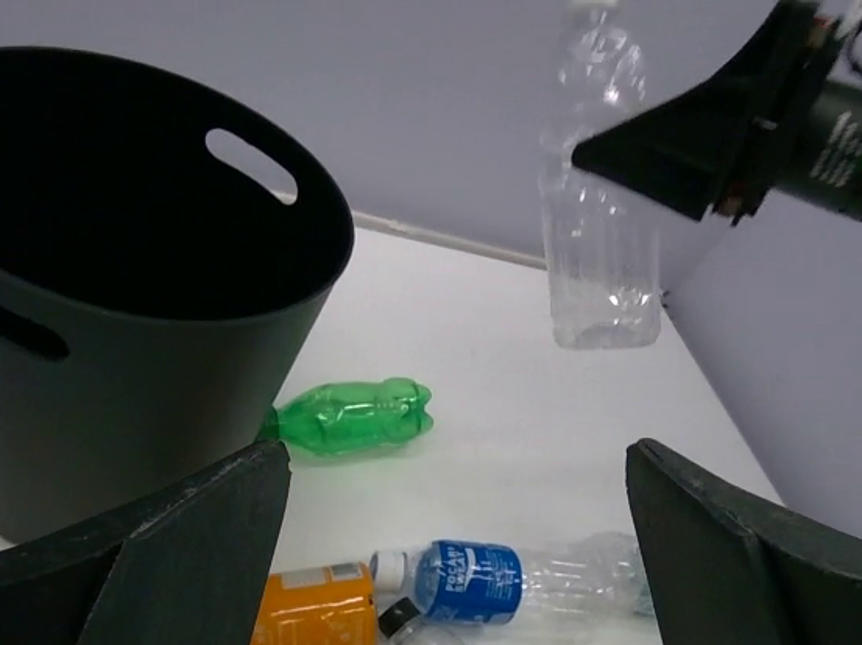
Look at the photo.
Which would a vertical shutter slit moving right-to-left across the frame expose last, the blue label at column 471, row 580 or the orange bottle at column 315, row 619?
Answer:
the orange bottle
Would pushing the blue label at column 471, row 580 away from the orange bottle at column 315, row 619 send it rightward in this image?
Answer:
yes
